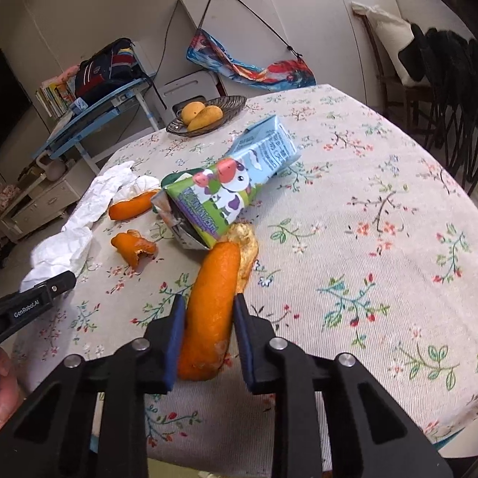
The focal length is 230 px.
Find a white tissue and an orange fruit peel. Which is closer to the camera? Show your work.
White tissue: pixel (63, 251), depth ≈ 19.5 cm
Orange fruit peel: pixel (131, 244), depth ≈ 17.5 cm
Compare the depths: 17.5 < 19.5
Answer: orange fruit peel
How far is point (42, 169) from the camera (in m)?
1.263
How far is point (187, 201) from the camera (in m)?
0.117
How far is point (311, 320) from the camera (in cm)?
10.2
